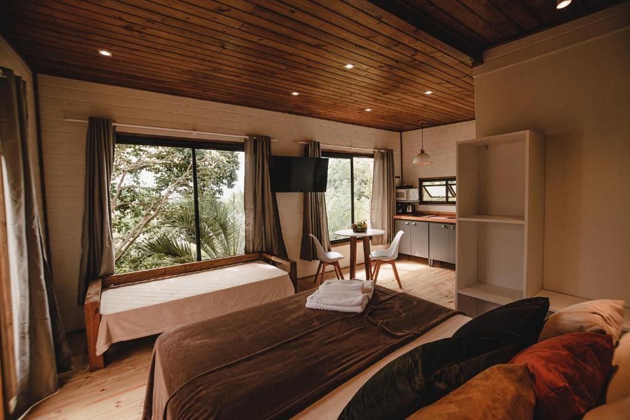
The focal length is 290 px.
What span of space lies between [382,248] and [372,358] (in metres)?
4.70

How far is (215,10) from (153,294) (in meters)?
2.60

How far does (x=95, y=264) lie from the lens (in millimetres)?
3193

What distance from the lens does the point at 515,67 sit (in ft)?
7.32

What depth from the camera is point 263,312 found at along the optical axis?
2.02m

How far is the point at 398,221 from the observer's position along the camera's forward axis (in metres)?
6.07

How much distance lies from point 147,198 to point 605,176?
4.45 m

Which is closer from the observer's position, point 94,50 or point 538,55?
point 538,55

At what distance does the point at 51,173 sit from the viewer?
3.08 metres

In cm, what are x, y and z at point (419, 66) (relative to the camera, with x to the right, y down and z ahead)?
(103, -142, 289)

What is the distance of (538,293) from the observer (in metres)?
2.14

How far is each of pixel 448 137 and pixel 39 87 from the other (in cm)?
603

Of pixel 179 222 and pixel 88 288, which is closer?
pixel 88 288

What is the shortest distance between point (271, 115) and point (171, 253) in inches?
97.2

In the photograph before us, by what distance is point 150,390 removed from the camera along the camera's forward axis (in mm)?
1751

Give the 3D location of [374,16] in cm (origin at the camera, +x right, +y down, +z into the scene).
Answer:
(42, -136, 206)

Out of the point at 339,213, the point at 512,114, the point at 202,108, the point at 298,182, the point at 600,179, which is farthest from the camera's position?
the point at 339,213

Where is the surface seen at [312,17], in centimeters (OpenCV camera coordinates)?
(-2, -135, 205)

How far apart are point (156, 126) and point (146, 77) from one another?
644 millimetres

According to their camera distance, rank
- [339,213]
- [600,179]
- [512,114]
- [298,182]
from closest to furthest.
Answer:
[600,179], [512,114], [298,182], [339,213]

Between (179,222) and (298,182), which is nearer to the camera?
(179,222)

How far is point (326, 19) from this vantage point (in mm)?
2088

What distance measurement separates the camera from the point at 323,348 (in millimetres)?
1562
